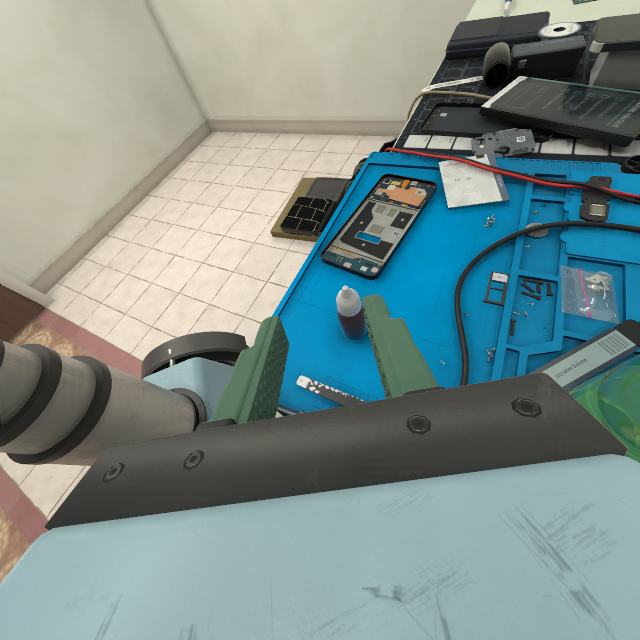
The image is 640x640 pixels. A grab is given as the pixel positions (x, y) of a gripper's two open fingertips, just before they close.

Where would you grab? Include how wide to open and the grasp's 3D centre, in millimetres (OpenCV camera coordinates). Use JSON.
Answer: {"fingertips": [[351, 212], [414, 234]], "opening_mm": 90, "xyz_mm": [74, -119, 333]}

